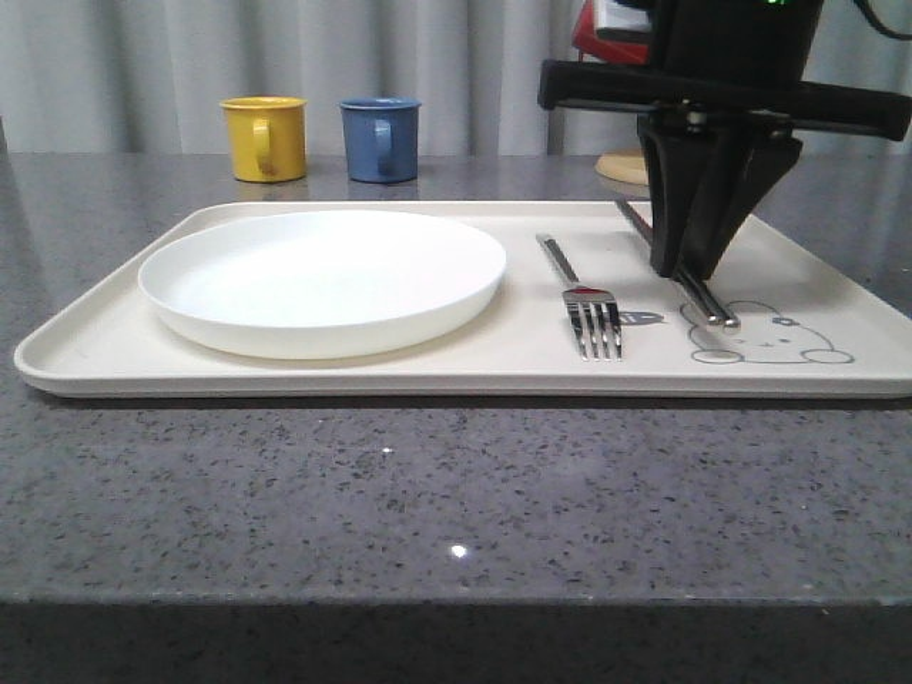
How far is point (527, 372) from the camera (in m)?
0.260
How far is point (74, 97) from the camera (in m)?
0.750
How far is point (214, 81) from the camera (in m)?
0.745
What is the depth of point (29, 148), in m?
0.774
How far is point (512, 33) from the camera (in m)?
0.725
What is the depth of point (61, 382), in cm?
26.2
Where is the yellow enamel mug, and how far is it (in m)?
(267, 134), 0.606 m
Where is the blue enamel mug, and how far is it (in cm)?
(382, 134), 60.0 cm
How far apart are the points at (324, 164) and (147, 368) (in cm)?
52.0
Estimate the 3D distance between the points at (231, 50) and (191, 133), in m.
0.098
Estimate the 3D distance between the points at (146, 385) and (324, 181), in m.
0.554
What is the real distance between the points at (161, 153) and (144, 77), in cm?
8.5
